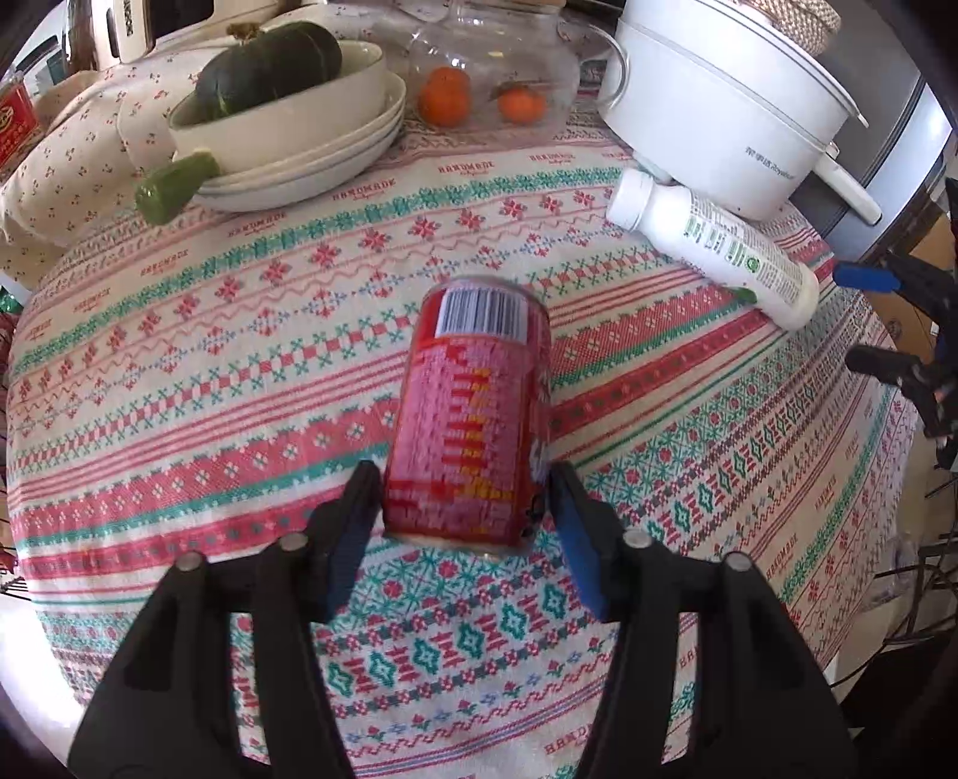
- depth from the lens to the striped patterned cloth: 15 cm
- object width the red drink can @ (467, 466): 5 cm
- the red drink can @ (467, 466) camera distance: 10 cm
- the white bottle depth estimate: 20 cm
